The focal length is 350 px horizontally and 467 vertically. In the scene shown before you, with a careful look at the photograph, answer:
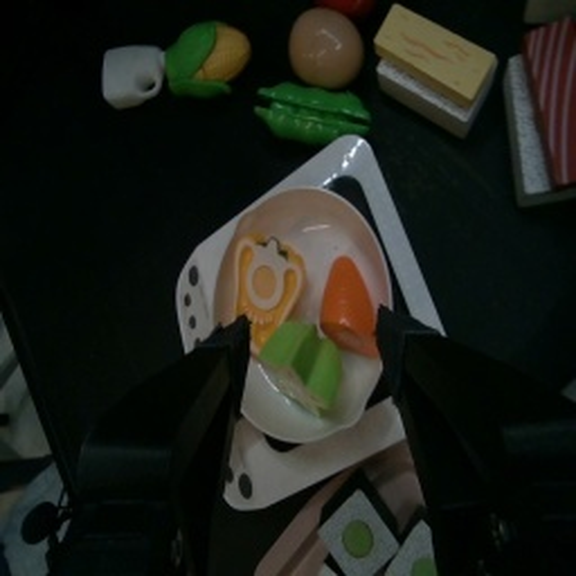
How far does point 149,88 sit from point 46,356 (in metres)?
0.253

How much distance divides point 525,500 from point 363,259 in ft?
0.541

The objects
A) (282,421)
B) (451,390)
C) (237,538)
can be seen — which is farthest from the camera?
(237,538)

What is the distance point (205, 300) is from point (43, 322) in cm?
25.4

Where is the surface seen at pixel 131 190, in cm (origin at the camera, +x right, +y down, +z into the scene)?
(-16.6, -7.9, 37.4)

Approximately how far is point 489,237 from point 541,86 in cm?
7.4

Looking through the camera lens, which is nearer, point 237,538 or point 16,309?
point 237,538

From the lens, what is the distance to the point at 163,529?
69 millimetres

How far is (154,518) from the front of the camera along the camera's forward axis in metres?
0.070

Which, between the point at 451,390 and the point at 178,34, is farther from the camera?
the point at 178,34

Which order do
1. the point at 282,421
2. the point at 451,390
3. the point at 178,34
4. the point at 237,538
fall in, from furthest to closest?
the point at 178,34
the point at 237,538
the point at 282,421
the point at 451,390

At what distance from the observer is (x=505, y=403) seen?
75mm

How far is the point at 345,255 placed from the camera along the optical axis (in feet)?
0.767

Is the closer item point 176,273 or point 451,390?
point 451,390

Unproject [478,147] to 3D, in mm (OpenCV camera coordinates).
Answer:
(139, -78, 256)

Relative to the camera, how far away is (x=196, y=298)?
28.5cm

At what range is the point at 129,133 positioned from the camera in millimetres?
385

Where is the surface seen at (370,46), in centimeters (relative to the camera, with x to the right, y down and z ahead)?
(6.9, -15.3, 29.5)

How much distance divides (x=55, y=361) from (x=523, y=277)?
1.480 ft

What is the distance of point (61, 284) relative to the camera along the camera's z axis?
0.401m

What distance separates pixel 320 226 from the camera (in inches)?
9.49

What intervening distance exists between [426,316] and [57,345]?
0.388m

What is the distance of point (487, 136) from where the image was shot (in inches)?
10.03
